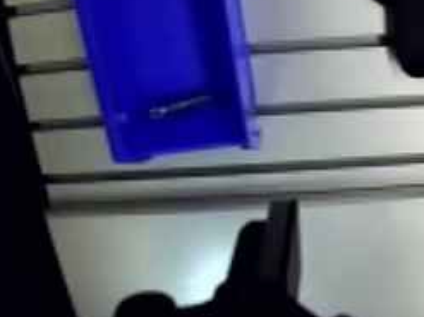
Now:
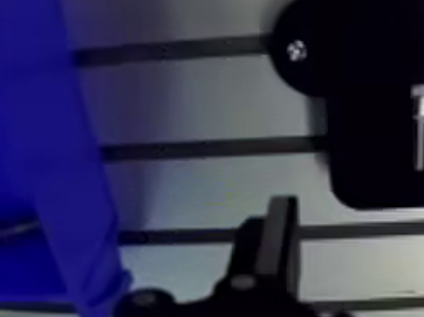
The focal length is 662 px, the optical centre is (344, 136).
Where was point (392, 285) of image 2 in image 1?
out of view
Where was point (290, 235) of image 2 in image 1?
on the gripper
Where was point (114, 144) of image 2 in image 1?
[257, 42]
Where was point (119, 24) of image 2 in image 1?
out of view
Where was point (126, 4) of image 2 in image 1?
out of view
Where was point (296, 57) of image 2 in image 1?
out of view
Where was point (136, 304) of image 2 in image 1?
on the gripper
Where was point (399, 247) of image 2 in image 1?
out of view
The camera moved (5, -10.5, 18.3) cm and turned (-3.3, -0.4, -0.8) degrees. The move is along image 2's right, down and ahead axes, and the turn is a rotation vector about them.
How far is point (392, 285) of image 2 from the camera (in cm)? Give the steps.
In image 1: out of view, so can't triangulate
Estimated depth ≈ 34.5 cm
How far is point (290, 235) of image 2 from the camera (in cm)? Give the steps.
In image 1: it moves with the camera, so can't triangulate
Estimated depth ≈ 14.6 cm
